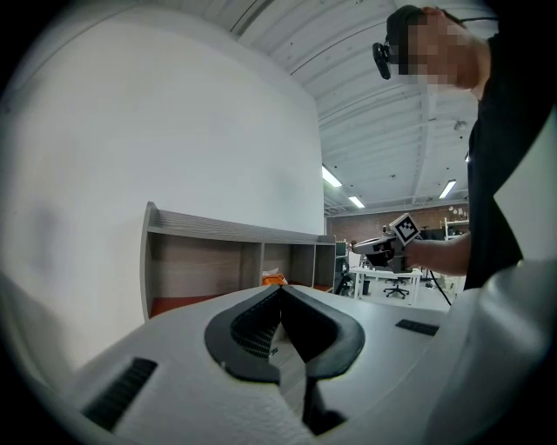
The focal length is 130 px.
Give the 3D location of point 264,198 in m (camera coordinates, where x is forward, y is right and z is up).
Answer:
(0.592, -0.066, 0.096)

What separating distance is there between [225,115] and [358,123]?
1.936m

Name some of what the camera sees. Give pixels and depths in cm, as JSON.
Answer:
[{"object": "pack", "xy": [274, 279], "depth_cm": 48.7}]

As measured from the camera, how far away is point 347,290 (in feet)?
9.208

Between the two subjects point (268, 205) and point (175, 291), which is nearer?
point (175, 291)

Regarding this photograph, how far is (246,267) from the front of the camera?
1.463 ft

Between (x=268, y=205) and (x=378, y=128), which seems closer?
(x=268, y=205)

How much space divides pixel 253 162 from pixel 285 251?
1.503 ft

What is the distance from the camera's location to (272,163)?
649 mm

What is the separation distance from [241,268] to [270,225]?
232mm

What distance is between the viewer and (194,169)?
39.0cm

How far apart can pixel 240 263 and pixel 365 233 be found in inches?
198.46

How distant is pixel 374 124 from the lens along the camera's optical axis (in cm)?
140.1

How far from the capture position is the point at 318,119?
1529 mm

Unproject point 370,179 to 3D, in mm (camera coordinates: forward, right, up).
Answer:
(2881, 2340, 1027)

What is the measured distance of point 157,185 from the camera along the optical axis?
309mm

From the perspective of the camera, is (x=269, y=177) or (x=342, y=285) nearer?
(x=269, y=177)

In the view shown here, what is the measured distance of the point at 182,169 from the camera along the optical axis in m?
0.361
